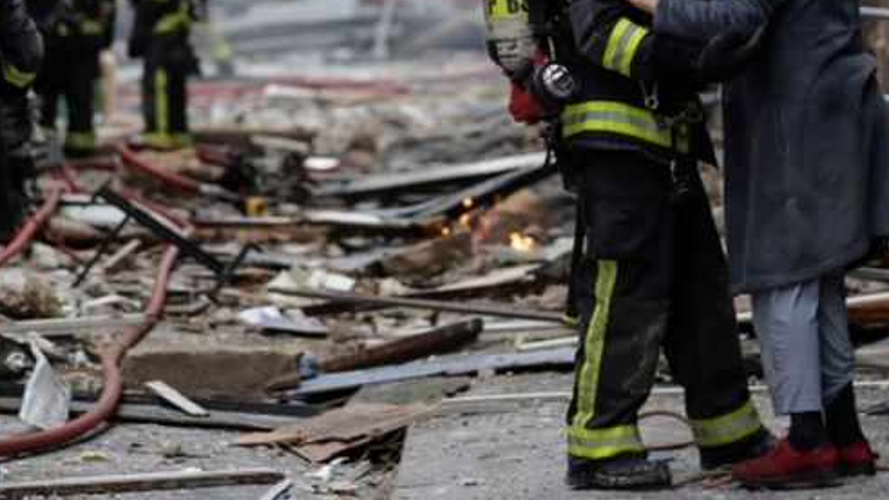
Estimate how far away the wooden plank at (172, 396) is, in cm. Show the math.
Endpoints: (147, 381), (202, 416)
Actual span ≈ 21.8 cm
Span in pixels = √((202 - 147)² + (416 - 381)²) = 65 px
Focal length ≈ 3930 px
Depth = focal length · actual span / span in pixels = 3930 · 21.8 / 65 = 1318.1 cm
